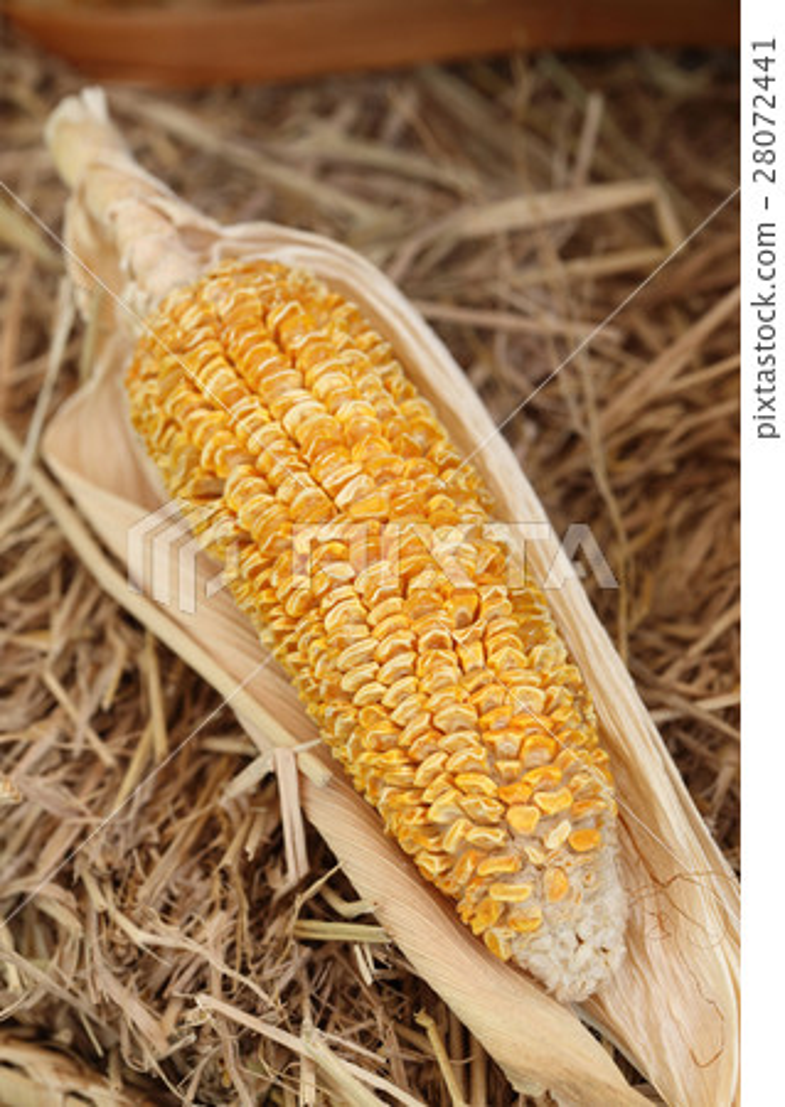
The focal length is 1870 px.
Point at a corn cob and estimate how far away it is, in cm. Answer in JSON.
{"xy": [392, 608], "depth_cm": 35.9}
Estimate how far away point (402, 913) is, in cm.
36.4
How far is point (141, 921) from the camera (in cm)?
38.9
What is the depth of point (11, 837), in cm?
40.5
